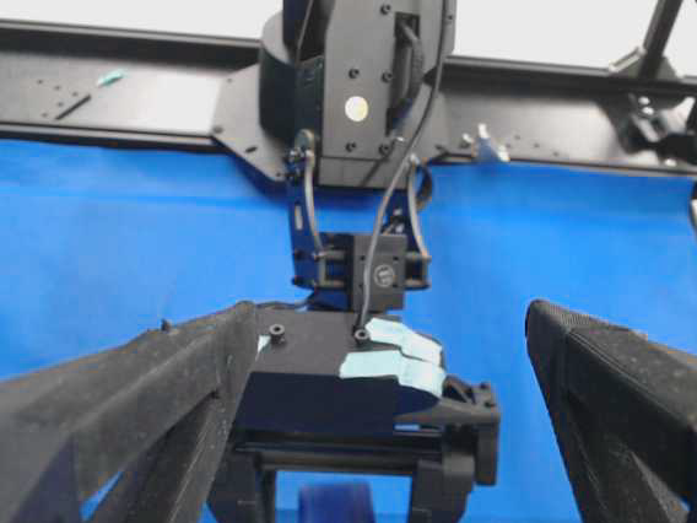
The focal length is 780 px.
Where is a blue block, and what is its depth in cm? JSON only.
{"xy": [338, 517], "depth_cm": 35.6}
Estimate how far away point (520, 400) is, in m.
0.513
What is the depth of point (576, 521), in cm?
45.5
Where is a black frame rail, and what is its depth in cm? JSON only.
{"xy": [124, 86], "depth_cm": 72.0}
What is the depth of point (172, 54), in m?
0.763
